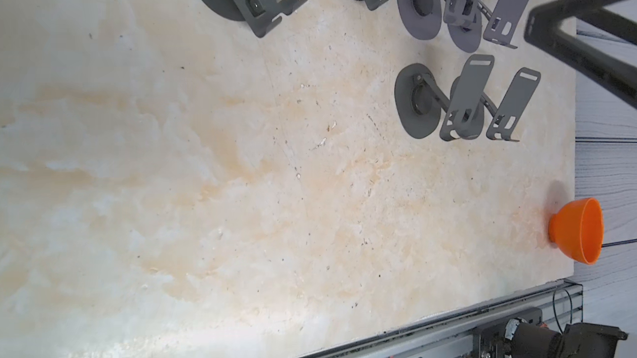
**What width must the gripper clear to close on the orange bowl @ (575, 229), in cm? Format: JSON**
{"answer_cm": 9.4}

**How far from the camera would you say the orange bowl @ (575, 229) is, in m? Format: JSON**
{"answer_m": 0.565}

